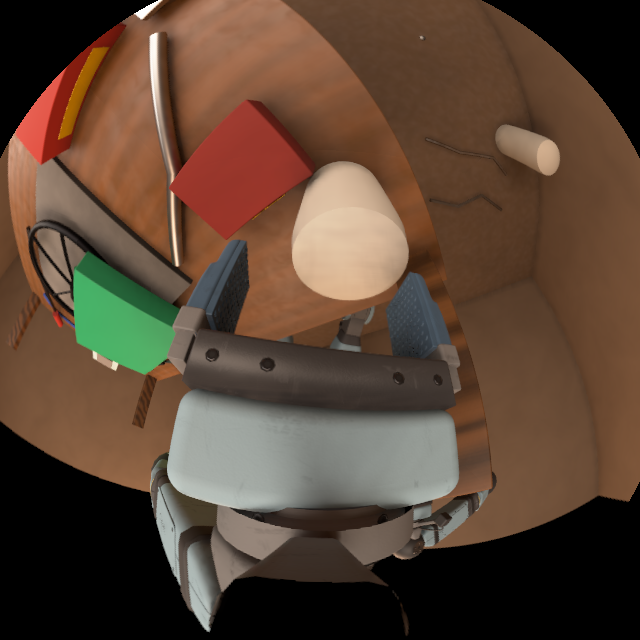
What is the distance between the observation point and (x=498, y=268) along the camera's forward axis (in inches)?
46.88

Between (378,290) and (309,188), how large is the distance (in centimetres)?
11.3

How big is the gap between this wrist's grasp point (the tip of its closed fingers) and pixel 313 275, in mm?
22

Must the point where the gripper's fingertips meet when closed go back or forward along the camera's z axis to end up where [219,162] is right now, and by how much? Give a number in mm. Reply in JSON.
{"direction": "forward", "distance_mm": 25}

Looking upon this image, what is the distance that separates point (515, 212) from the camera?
2.701 ft

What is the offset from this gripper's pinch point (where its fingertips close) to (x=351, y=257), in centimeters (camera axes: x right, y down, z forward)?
(1.7, -1.5, 0.6)

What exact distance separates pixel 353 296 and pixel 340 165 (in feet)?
0.45

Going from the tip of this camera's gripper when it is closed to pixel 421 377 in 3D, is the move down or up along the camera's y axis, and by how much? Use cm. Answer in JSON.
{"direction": "down", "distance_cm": 4.6}

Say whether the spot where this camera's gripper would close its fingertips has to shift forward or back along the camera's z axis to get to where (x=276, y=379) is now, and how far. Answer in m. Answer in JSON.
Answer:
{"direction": "back", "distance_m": 0.068}

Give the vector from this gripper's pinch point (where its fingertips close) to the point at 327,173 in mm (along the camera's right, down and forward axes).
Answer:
(3, -109, 39)

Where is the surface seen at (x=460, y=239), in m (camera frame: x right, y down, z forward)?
(0.867, -0.497, 1.074)

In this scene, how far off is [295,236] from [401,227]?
7.2 cm

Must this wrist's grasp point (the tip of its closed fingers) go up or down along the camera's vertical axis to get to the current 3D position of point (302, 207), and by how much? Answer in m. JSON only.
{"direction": "up", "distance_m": 0.061}

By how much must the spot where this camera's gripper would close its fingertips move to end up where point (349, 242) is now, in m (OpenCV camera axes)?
(0.014, -0.022, -0.004)

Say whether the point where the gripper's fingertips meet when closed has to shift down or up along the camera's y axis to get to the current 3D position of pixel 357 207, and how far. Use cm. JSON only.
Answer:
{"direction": "up", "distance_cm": 4.1}

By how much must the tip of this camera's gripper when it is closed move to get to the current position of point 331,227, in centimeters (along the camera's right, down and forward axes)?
(0.3, -3.0, -0.8)

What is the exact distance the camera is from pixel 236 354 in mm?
62

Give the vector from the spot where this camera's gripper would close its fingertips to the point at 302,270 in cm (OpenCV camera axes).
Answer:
(-1.6, -1.0, 2.2)

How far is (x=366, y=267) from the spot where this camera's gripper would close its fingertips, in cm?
3.2

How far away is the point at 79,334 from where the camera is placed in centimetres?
35.2
